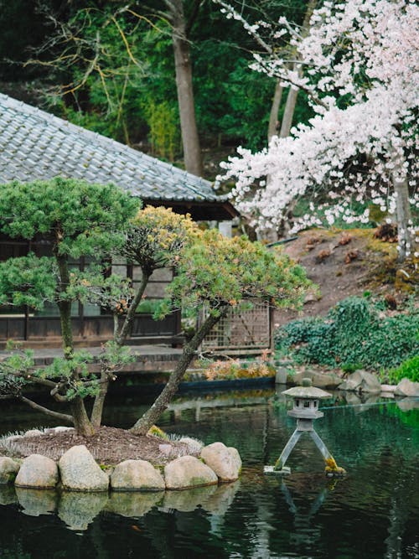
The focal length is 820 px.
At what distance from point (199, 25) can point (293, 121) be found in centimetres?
504

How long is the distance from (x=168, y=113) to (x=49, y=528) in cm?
2761

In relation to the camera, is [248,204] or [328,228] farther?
[328,228]

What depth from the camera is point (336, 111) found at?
19.4 meters

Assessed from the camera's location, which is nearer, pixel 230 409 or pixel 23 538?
pixel 23 538

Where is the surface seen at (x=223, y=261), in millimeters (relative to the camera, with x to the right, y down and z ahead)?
(167, -222, 9898)

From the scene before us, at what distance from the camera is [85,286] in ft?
32.9

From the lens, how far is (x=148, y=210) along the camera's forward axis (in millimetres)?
10227

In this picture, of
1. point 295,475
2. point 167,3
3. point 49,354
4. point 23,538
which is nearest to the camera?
point 23,538

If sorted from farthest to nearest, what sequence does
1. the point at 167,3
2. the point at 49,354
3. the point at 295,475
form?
the point at 167,3, the point at 49,354, the point at 295,475

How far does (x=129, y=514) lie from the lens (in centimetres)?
863

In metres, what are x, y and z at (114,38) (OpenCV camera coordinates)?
(-3.43, -8.67, 29.58)

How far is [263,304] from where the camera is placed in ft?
34.5

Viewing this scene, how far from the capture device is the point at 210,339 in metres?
20.9

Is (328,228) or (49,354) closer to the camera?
(49,354)

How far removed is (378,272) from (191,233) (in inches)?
574

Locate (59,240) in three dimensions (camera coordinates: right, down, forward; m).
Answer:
(-1.80, -0.47, 9.84)

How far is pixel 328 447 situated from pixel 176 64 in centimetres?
1716

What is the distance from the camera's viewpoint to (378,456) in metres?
11.8

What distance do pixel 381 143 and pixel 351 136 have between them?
82 centimetres

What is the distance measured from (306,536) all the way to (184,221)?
13.7 ft

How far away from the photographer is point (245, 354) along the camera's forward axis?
68.7 feet

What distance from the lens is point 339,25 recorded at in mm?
20250
